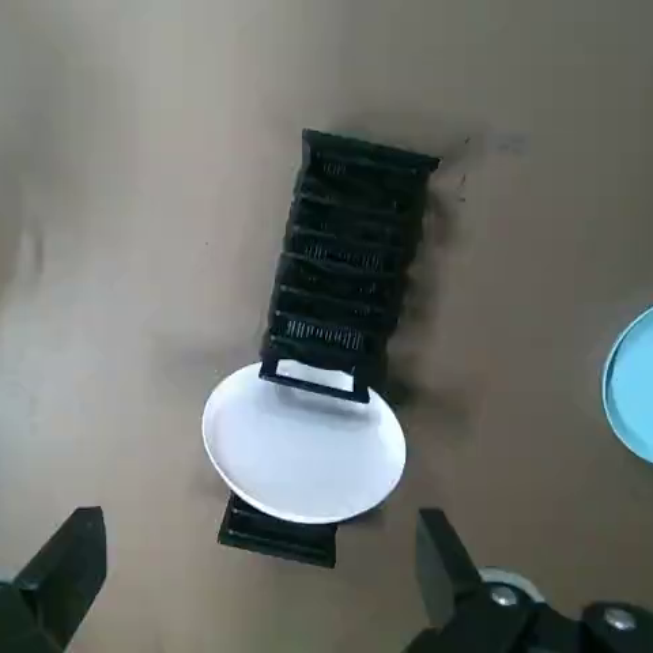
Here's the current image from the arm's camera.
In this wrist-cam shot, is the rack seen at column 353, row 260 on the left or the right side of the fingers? right
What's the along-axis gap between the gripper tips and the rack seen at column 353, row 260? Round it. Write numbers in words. thirty-five centimetres
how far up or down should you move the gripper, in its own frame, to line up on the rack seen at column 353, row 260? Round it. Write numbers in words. eight centimetres up
